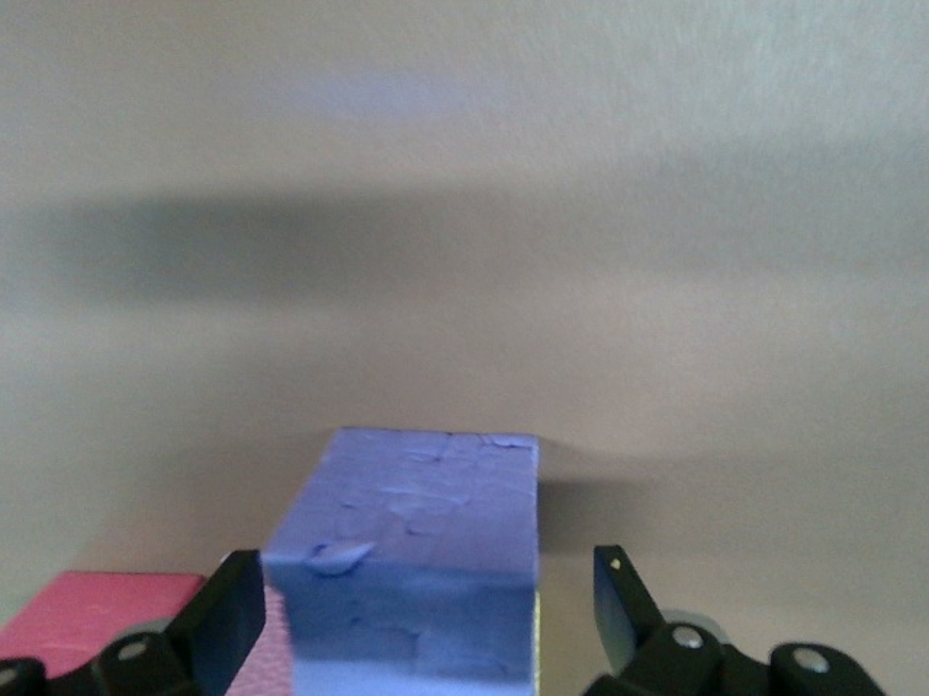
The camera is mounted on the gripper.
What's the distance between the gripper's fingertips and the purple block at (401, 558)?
0.044 meters
